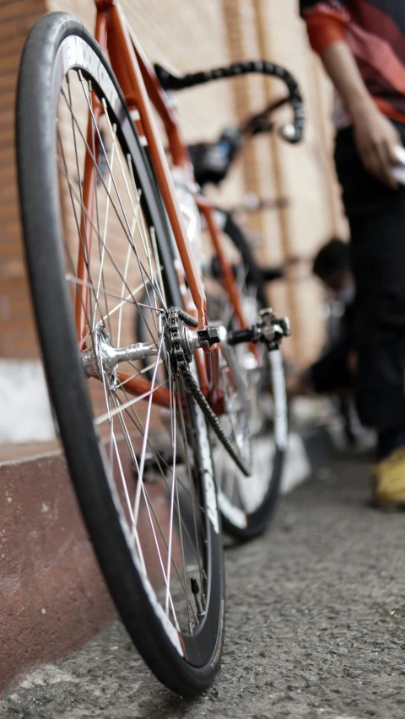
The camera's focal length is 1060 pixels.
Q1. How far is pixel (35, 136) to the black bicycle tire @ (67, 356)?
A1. 0.203 m.

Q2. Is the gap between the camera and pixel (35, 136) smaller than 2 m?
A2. Yes.

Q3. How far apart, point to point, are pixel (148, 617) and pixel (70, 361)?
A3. 0.230 m.

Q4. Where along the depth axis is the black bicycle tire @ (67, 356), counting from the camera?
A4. 0.892 m.

